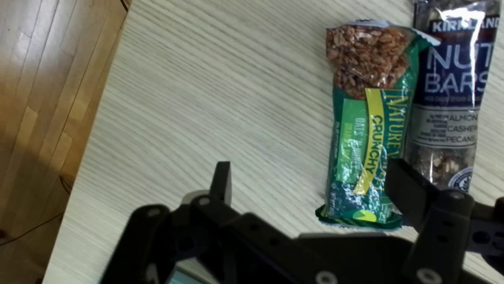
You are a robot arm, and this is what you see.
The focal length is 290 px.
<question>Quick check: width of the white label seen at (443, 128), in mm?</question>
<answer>Best guess: 23 millimetres.</answer>
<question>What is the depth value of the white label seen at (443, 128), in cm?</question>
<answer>15.9 centimetres, roughly.</answer>
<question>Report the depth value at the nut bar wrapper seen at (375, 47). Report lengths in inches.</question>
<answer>Roughly 5.9 inches.</answer>
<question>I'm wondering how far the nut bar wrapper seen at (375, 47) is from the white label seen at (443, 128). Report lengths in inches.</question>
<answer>Around 2.3 inches, point to point.</answer>
